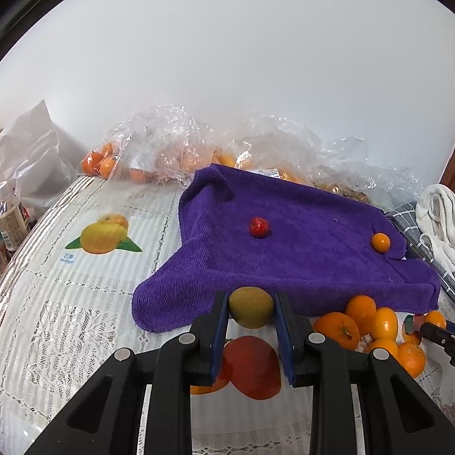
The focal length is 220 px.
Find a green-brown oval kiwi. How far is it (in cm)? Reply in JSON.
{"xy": [251, 306], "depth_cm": 10.9}
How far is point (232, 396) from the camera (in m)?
0.117
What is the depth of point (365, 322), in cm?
16.2
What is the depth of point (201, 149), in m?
0.305
